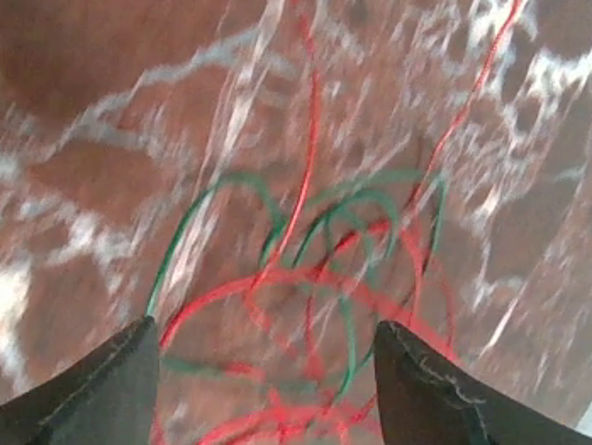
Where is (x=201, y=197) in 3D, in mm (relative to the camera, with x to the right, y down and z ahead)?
(-28, -7, 195)

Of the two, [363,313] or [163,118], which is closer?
[163,118]

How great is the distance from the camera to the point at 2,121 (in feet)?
0.471

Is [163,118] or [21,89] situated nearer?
[21,89]

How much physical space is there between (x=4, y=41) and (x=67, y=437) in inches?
3.59

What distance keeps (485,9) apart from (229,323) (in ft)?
0.506

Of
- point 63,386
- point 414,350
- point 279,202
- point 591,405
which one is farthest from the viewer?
point 591,405

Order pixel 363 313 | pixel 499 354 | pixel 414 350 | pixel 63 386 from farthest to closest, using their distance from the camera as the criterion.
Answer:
pixel 499 354, pixel 363 313, pixel 414 350, pixel 63 386

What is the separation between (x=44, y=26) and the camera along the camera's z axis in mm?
142

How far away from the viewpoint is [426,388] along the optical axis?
103 mm

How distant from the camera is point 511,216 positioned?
359 millimetres

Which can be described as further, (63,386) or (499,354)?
(499,354)

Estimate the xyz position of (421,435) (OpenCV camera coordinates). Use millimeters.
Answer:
(20, 34, 106)

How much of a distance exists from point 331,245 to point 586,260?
0.302m

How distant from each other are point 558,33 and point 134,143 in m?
0.224

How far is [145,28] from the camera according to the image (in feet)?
0.524

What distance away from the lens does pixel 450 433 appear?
0.089 m

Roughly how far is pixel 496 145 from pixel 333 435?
0.157m

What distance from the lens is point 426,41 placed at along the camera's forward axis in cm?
24.2

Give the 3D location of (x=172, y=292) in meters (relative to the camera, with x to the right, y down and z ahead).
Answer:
(-0.038, 0.022, 0.202)

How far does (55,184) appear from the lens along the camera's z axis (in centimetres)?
15.9

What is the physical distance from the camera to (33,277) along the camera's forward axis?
0.541ft
